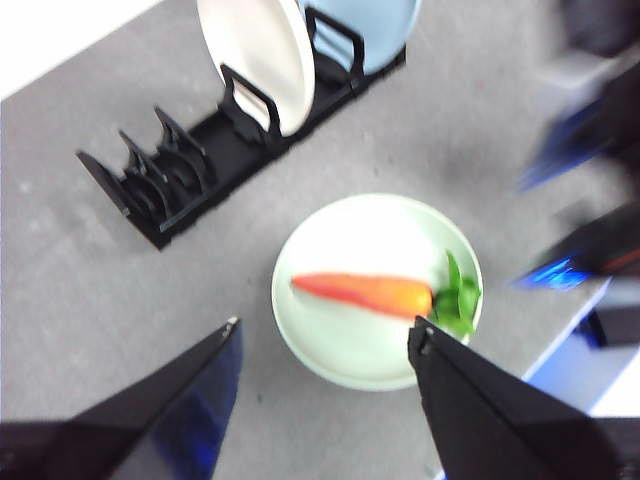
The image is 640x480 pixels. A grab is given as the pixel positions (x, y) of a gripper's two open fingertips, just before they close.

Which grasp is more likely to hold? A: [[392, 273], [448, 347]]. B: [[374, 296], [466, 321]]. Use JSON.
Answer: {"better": "A", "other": "too_narrow"}

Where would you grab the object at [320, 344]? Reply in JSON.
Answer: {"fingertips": [[367, 265], [415, 335]]}

